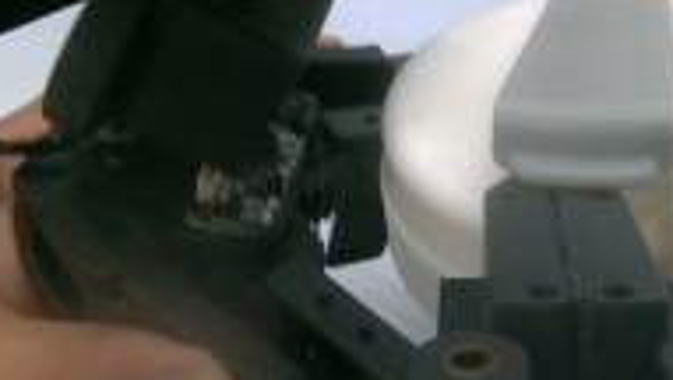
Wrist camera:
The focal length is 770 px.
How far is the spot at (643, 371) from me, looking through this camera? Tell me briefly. Roughly 7 centimeters.
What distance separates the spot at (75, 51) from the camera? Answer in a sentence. I'd say 12 centimeters.
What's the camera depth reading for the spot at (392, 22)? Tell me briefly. Estimated at 41 centimeters.
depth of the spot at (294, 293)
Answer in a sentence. It's roughly 13 centimeters from the lens.
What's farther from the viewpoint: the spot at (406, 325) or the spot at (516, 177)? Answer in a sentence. That would be the spot at (406, 325).
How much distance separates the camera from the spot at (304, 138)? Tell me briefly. Looks like 16 centimeters.
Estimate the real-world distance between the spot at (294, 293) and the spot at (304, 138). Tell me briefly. 4 centimeters
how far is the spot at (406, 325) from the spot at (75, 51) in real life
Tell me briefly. About 15 centimeters apart.
